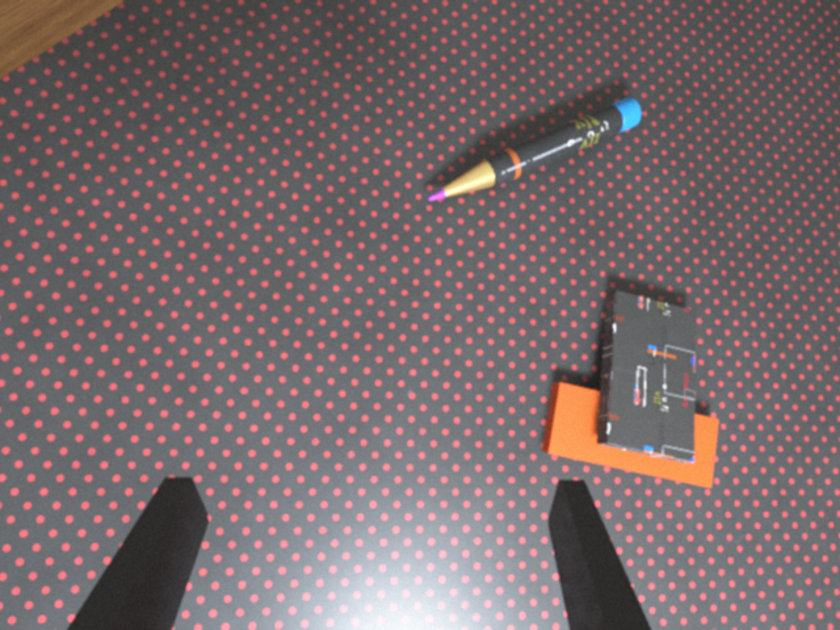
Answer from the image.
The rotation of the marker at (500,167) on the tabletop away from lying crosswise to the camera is 27°.
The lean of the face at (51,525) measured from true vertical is 90°.
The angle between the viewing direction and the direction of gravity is 13°.
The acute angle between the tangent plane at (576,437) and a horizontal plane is 0°.
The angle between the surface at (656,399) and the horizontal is 9°.
